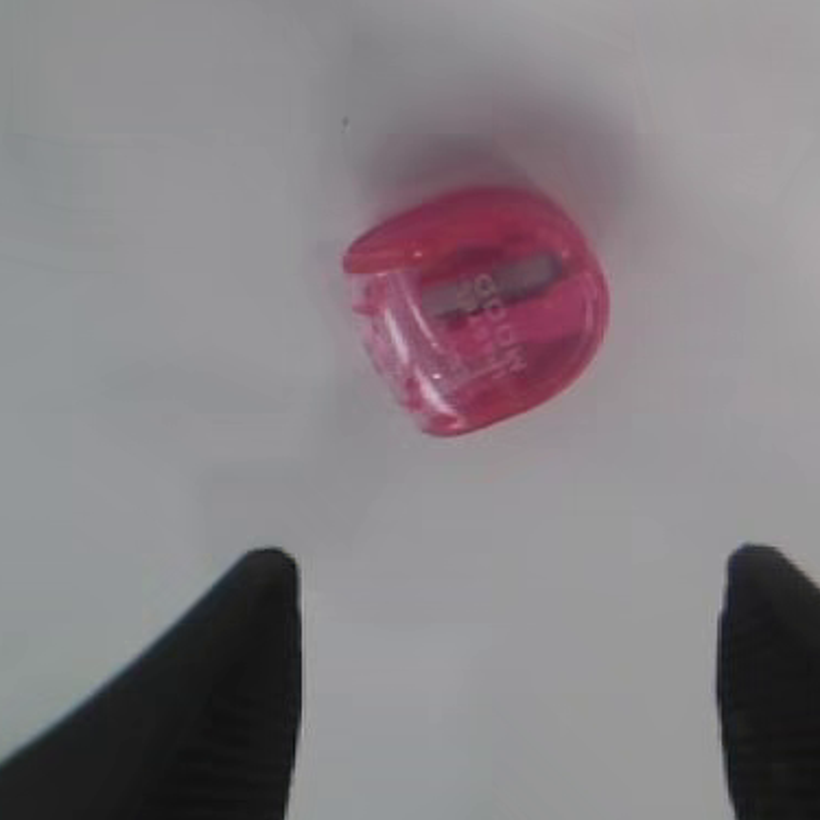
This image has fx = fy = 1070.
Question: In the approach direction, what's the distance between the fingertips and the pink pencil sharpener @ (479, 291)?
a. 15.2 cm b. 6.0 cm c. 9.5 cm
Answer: b

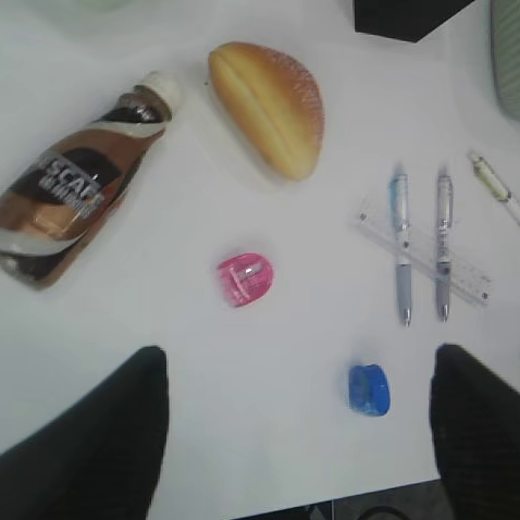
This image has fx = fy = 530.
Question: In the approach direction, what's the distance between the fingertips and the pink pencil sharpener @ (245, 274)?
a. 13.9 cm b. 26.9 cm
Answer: b

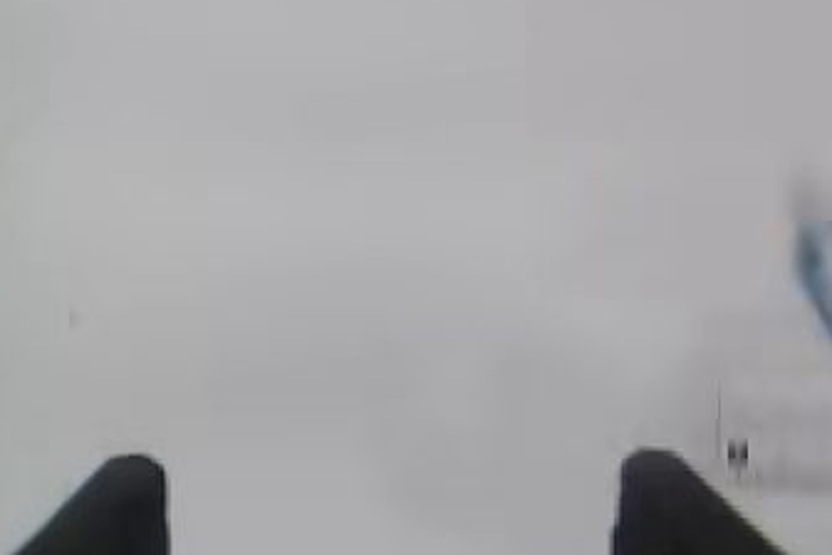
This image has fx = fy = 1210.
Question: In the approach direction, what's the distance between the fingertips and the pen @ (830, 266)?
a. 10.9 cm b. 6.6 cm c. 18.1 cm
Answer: c

